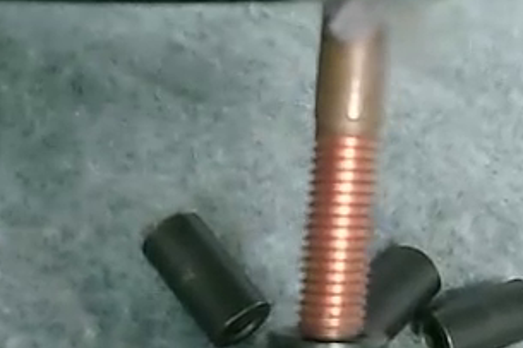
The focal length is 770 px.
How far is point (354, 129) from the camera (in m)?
0.11
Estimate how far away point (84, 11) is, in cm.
24.7
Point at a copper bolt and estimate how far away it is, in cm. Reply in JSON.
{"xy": [352, 66], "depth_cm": 11.8}
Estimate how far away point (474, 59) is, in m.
0.29
